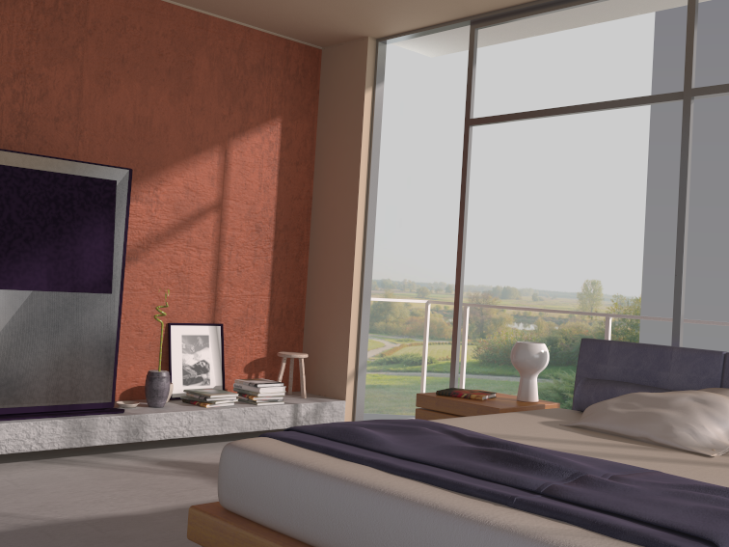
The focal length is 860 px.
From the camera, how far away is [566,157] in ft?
78.8

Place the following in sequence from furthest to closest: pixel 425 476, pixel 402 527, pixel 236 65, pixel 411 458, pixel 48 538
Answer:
pixel 236 65, pixel 48 538, pixel 411 458, pixel 425 476, pixel 402 527

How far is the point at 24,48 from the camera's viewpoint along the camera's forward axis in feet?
18.3

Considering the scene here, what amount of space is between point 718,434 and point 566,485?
1317 millimetres

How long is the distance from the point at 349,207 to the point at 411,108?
1754 centimetres

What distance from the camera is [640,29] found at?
79.2 feet

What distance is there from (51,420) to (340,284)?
2.48 metres

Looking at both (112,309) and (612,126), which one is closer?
(112,309)

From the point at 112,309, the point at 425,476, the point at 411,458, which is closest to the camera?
the point at 425,476

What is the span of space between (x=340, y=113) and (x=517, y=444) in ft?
13.7

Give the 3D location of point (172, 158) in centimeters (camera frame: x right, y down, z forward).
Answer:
(-140, -84, 630)

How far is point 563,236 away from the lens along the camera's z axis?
78.7ft

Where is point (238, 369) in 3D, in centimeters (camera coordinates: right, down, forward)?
(-98, 74, 674)

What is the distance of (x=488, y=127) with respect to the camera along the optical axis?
2391 cm

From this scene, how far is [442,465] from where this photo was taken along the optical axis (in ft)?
9.46

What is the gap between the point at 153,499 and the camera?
14.9ft

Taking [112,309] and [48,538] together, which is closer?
[48,538]

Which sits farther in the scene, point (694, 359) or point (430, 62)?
point (430, 62)

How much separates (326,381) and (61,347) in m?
2.26

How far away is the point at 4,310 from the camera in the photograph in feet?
16.7

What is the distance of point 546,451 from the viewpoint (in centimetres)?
321

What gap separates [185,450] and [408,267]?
18121 mm

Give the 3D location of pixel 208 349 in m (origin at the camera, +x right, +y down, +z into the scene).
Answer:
(-1.17, 0.57, 6.50)
